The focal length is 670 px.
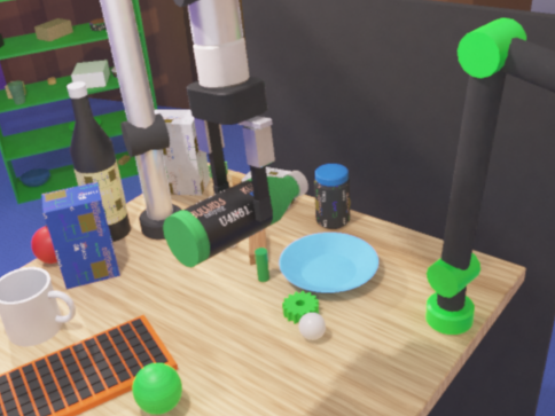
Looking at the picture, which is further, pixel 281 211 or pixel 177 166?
pixel 177 166

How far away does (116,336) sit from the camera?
1008 millimetres

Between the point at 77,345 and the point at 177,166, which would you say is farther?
the point at 177,166

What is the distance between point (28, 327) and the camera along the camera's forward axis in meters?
1.006

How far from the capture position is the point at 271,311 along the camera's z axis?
1.060 meters

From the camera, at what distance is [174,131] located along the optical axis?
1.303 m

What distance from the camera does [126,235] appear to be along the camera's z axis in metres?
1.267

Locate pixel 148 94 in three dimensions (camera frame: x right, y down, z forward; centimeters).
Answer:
(-22.0, -19.3, 113.4)

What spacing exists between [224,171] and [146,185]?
48.8 cm

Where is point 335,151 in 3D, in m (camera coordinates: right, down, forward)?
(0.131, -0.128, 1.531)

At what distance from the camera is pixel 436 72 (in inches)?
50.50

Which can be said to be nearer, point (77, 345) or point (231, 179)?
point (77, 345)

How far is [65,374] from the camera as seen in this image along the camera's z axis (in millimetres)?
947

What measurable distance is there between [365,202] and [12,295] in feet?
2.656

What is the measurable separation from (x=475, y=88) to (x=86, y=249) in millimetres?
670

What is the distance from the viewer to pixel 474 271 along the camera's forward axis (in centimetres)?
95.5

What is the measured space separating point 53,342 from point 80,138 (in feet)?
1.150

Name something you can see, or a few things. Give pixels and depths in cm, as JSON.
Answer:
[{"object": "mug", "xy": [33, 312], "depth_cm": 99.8}, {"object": "ball", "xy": [157, 389], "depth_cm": 86.0}, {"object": "box", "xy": [80, 235], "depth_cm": 109.6}]
